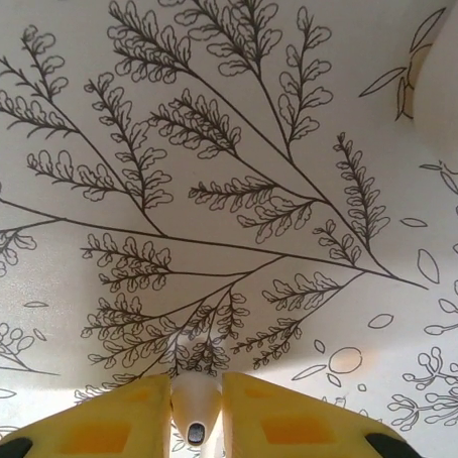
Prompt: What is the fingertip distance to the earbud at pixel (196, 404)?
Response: 3 millimeters

